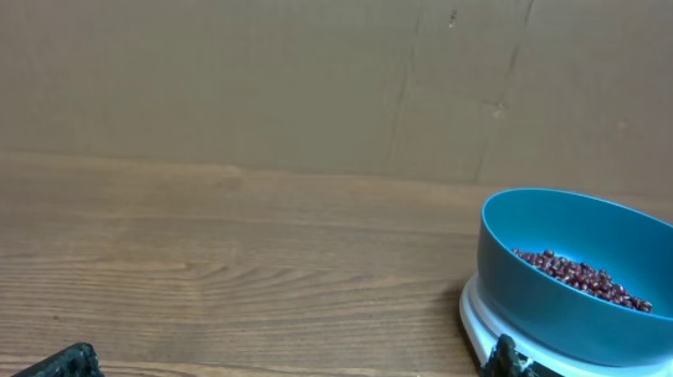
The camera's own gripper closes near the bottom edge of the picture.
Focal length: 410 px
How much distance separates the camera from the bowl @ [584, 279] (cm)? approx. 32.0 centimeters
To center the gripper on the bowl, go left or right? right
